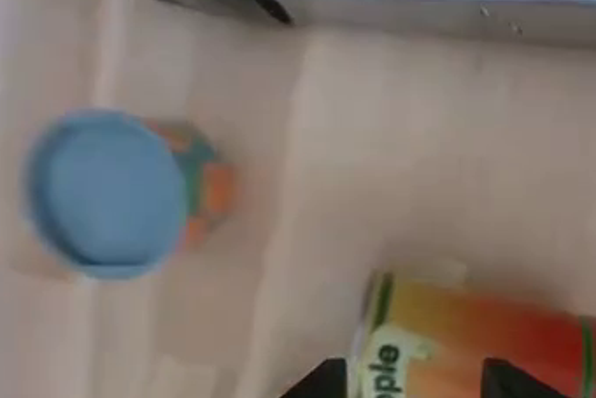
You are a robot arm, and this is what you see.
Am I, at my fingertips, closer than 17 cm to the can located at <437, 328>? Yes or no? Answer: Yes.
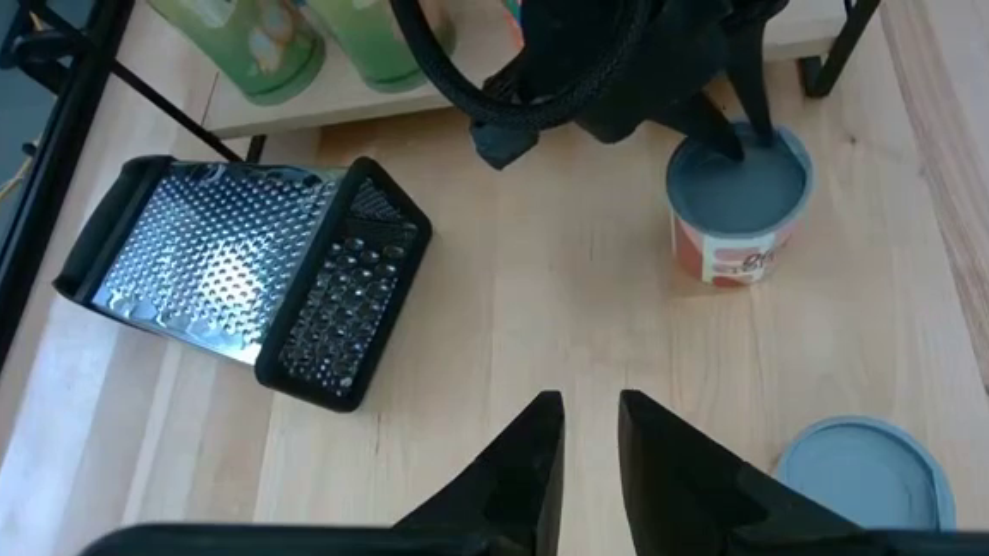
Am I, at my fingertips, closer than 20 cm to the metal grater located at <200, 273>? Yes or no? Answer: No.
